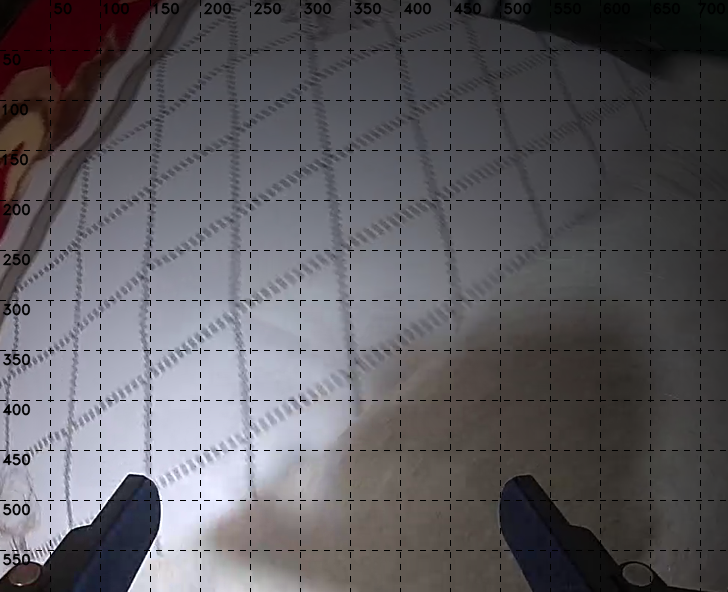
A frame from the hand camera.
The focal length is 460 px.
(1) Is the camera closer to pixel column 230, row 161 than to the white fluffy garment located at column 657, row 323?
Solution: no
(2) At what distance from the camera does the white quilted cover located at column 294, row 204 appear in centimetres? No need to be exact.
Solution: 25 centimeters
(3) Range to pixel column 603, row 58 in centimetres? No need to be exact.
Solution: 27 centimeters
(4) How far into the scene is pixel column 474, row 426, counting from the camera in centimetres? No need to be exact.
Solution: 20 centimeters
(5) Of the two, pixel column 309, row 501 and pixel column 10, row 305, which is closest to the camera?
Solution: pixel column 309, row 501
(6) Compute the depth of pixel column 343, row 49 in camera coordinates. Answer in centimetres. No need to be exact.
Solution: 28 centimeters
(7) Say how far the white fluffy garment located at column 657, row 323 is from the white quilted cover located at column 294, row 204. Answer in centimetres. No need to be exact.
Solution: 20 centimeters
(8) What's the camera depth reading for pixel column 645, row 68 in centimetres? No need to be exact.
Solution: 27 centimeters
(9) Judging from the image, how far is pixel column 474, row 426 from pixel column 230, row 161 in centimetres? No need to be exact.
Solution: 20 centimeters
